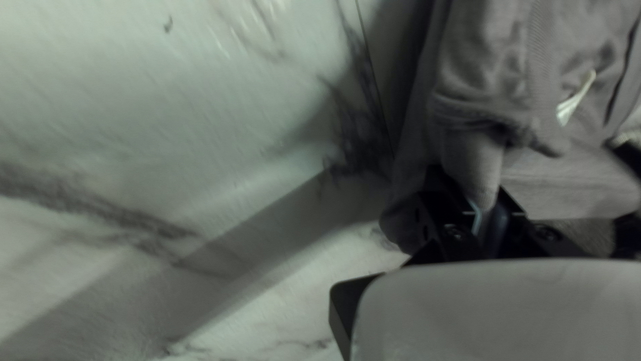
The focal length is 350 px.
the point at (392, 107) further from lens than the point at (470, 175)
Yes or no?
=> Yes
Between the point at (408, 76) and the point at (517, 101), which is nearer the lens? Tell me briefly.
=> That's the point at (517, 101).
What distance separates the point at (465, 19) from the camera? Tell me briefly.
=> Looks like 13.2 cm.
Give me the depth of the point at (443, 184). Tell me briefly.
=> Approximately 13.6 cm.
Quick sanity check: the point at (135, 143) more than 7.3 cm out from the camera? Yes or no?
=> Yes
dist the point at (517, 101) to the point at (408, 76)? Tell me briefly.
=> It's about 6.0 cm.
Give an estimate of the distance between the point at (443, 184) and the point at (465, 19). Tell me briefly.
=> approx 6.2 cm
